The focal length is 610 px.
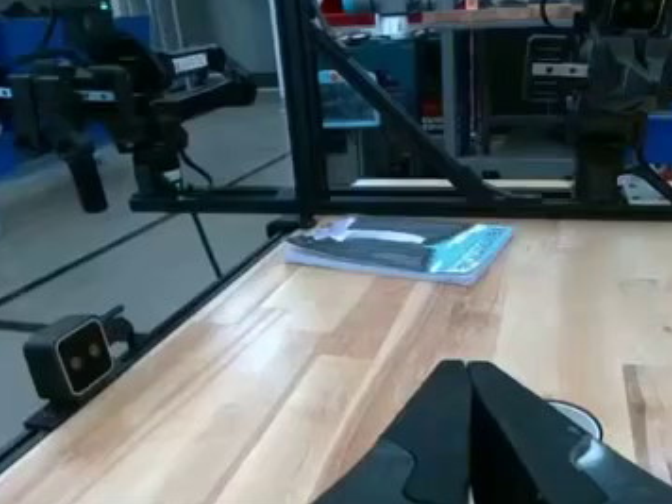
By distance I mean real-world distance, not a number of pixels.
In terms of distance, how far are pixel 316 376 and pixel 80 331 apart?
16.3 centimetres

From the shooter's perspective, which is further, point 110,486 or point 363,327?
point 363,327

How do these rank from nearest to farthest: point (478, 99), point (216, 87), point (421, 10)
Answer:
point (216, 87), point (421, 10), point (478, 99)

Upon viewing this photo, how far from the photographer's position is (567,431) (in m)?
0.072

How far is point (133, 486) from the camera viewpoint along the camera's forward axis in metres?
0.352

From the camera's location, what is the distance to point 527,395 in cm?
8.6

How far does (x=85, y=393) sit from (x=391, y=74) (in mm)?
2321

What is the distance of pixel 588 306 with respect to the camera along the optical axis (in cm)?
49.1

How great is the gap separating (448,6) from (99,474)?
2908 mm

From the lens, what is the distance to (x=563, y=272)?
561 mm

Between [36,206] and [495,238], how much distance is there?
4.097 metres

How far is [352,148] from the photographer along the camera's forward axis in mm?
2655

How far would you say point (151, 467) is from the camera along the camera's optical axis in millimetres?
366

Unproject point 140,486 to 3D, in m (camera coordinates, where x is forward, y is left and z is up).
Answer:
(0.352, 0.109, -0.132)

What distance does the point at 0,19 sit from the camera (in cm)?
327.0

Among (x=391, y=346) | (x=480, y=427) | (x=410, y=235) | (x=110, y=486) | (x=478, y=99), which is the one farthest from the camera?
(x=478, y=99)

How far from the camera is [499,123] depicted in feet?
10.916

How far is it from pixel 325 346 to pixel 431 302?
0.109m

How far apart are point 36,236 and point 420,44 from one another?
2.374 meters

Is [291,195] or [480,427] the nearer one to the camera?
[480,427]

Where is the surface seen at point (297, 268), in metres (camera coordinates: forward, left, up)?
(0.636, 0.038, -0.018)

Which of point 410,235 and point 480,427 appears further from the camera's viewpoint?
point 410,235

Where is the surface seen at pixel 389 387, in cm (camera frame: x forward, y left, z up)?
(41.5, -3.8, -9.4)
